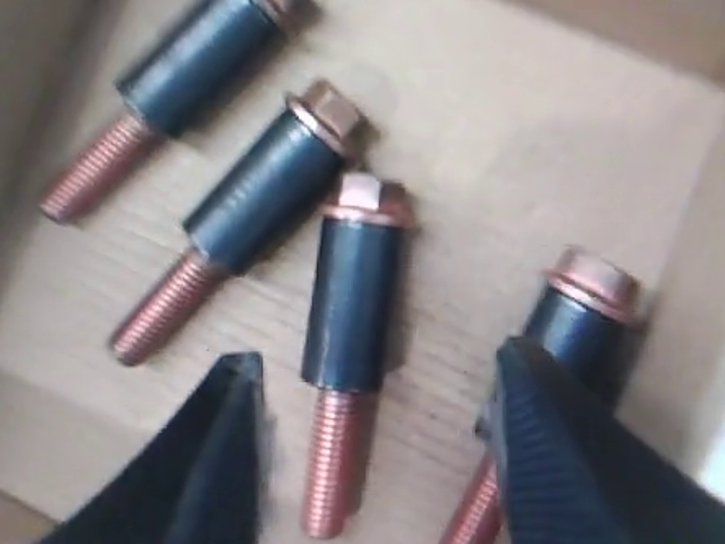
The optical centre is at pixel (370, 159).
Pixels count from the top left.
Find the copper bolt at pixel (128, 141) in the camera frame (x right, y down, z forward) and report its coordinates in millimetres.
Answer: (-49, -4, 161)
